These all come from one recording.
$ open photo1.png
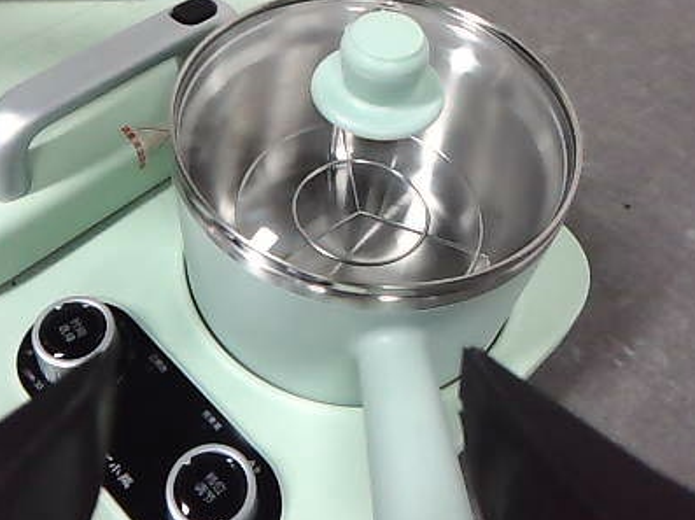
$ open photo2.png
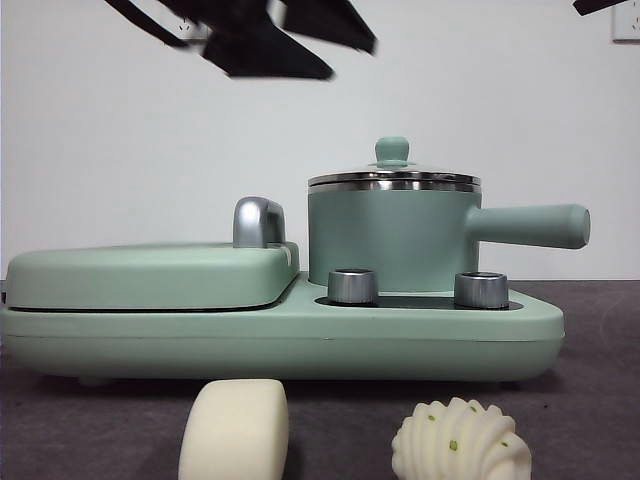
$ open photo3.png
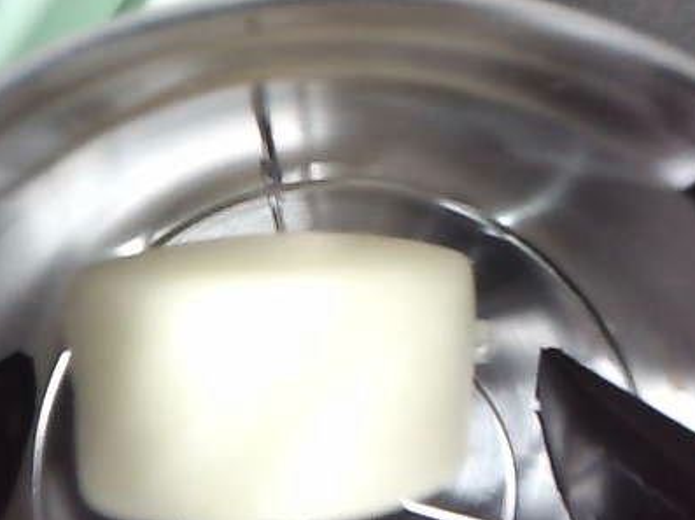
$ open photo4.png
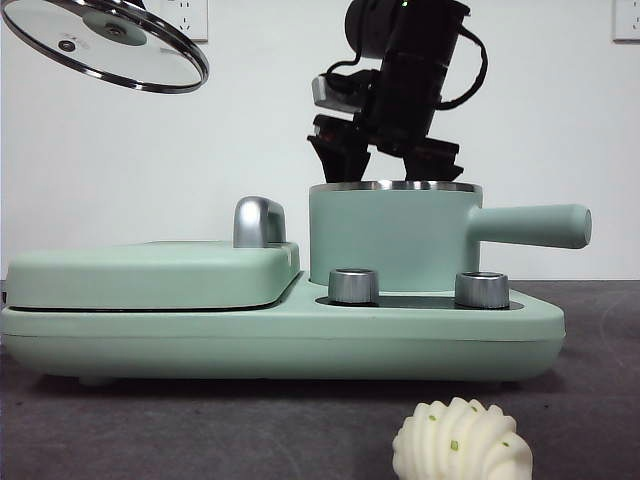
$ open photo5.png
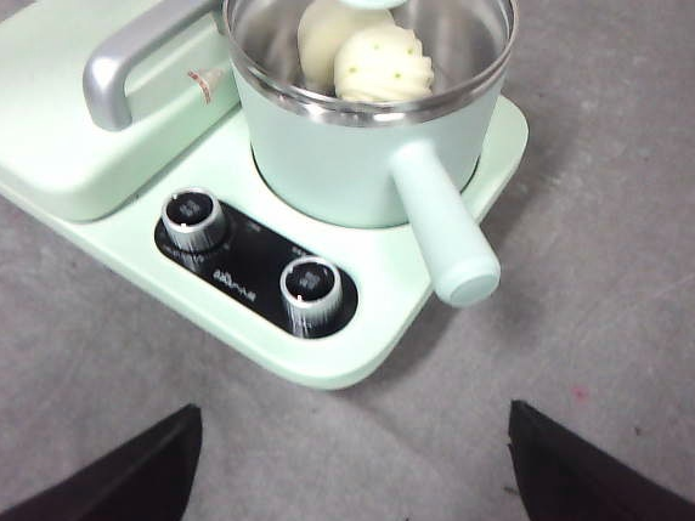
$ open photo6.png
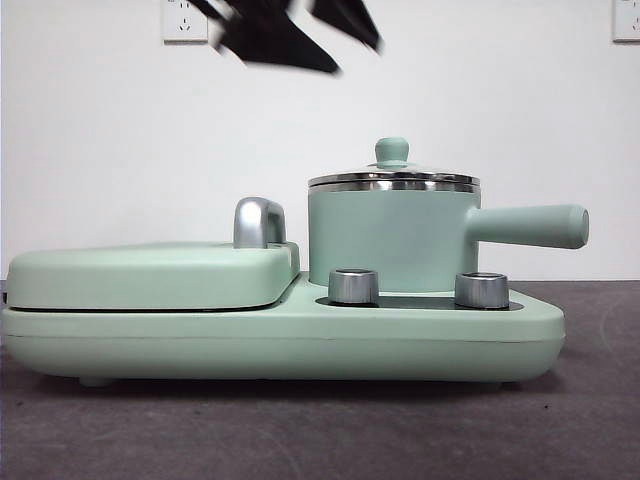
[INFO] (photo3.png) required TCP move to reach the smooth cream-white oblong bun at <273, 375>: left 0.1 in, up 0.6 in, back 0.9 in
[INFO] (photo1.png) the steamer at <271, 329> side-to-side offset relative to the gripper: left 0.2 in
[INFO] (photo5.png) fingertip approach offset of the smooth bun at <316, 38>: 10.1 in
